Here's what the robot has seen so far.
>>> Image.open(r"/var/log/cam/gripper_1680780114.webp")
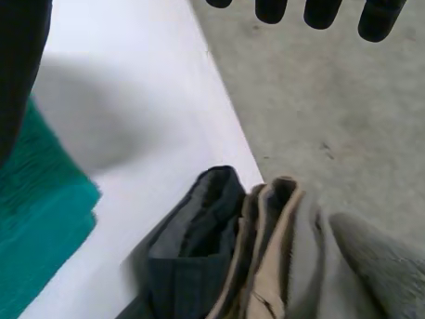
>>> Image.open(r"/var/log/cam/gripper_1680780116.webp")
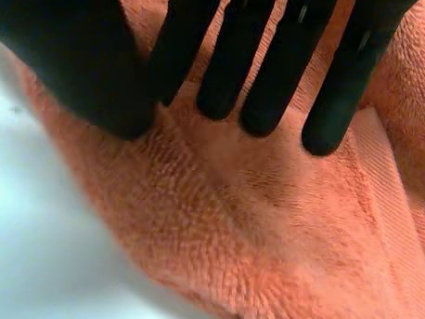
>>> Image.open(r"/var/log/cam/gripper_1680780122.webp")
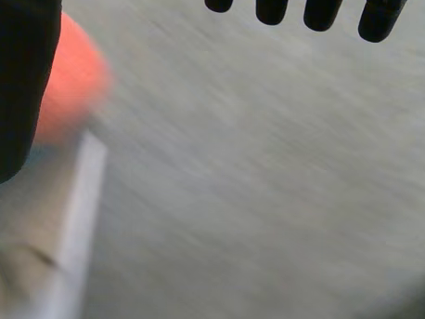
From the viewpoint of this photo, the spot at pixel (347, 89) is 715 mm away.
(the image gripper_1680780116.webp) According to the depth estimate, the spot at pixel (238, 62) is 140 mm from the camera.
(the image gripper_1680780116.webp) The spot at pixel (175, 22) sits 133 mm from the camera.
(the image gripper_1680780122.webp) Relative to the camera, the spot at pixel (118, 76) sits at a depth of 614 mm.
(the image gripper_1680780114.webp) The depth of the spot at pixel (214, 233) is 263 mm.
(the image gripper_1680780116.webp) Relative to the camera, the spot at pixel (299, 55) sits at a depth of 135 mm.
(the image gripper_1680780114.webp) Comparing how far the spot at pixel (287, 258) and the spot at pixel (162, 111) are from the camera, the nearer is the spot at pixel (287, 258).
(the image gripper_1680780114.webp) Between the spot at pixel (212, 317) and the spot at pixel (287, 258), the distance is 57 mm.
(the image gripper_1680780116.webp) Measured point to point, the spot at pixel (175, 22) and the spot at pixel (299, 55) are 47 mm apart.
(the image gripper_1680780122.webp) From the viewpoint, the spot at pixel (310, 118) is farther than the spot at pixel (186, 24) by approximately 132 mm.
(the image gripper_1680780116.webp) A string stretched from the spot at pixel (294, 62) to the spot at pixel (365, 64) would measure 24 mm.
